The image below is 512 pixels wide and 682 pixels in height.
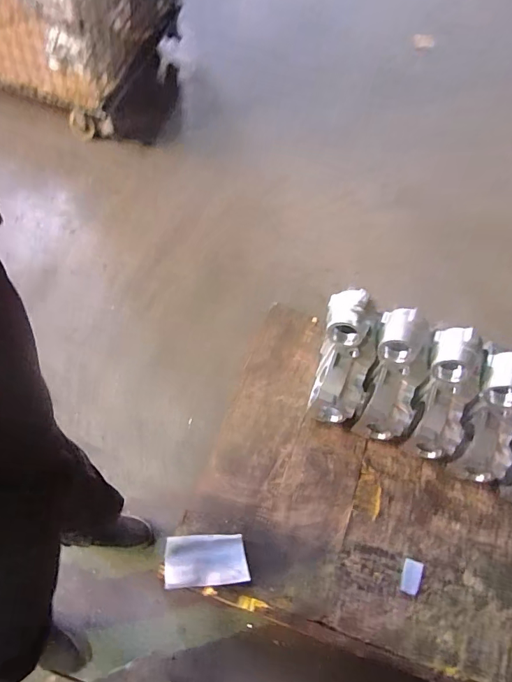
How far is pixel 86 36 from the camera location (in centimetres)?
211.6

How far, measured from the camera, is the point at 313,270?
2.173 meters

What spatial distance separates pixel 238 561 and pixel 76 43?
2.201m

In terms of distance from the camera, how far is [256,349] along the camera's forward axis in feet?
5.595

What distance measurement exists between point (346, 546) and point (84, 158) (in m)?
2.286

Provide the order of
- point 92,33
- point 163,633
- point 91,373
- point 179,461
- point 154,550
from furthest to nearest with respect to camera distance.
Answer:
point 92,33 → point 91,373 → point 179,461 → point 154,550 → point 163,633

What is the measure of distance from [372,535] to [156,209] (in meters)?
1.819

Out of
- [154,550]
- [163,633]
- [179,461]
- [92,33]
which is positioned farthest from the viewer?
[92,33]

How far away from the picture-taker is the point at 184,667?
117.4 centimetres

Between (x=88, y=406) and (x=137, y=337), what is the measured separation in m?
0.353

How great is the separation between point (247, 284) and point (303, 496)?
100.4 cm

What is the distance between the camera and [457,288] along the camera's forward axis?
2.714 meters

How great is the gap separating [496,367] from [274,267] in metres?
1.079

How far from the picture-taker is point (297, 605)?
1.146 m

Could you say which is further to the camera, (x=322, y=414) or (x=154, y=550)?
(x=322, y=414)

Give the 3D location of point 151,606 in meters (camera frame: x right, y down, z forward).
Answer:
(-0.324, 0.823, 1.169)

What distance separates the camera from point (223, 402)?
1.568 meters

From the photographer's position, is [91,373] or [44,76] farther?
[44,76]

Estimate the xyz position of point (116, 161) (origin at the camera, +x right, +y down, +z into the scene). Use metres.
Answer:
(-0.729, -0.866, 2.482)

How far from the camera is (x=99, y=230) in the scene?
7.029 ft

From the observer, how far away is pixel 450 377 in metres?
1.429

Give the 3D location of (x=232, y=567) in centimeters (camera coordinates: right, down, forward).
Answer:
(-6.9, 67.5, 116.4)

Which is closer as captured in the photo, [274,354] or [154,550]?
[154,550]
